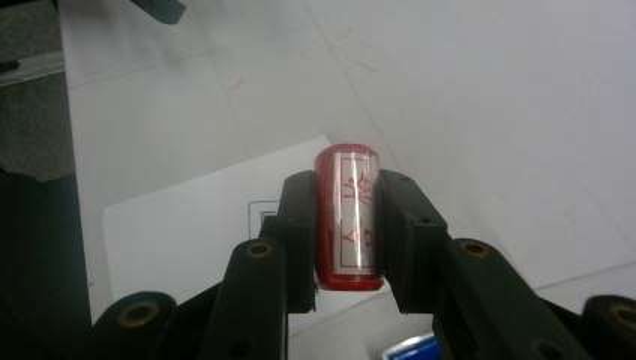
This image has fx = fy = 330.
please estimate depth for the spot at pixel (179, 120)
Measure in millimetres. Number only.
228
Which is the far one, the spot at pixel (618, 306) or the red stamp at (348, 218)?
red stamp at (348, 218)
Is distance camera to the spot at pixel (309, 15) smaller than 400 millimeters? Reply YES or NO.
YES
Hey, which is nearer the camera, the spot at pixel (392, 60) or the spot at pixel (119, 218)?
spot at pixel (119, 218)
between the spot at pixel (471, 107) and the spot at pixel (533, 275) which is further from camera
spot at pixel (471, 107)
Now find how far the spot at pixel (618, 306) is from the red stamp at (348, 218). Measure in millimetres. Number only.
56
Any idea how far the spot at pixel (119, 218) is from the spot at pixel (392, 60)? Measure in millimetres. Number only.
225
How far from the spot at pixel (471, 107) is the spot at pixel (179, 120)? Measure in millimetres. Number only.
214
